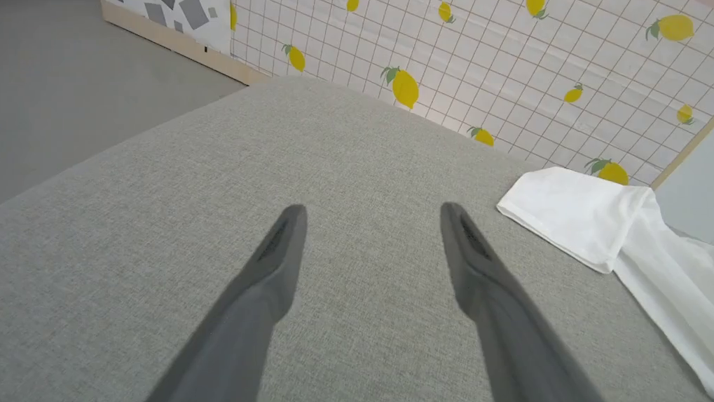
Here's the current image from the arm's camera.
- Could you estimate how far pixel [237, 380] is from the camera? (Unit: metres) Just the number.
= 0.062
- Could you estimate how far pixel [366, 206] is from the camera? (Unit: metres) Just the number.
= 0.267
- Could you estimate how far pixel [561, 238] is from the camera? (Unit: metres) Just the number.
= 0.290
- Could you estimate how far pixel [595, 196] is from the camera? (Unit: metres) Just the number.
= 0.335
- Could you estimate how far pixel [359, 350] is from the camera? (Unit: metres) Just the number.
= 0.186
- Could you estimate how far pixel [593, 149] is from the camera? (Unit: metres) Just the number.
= 0.828
